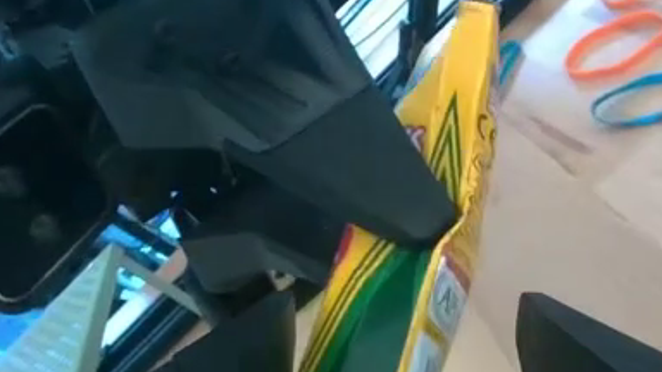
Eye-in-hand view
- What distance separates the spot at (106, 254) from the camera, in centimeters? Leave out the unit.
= 44.3
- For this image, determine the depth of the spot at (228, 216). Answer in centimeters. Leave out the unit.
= 16.3
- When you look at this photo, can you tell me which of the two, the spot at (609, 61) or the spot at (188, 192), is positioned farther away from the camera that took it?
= spot at (609, 61)
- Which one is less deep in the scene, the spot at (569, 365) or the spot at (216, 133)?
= spot at (569, 365)
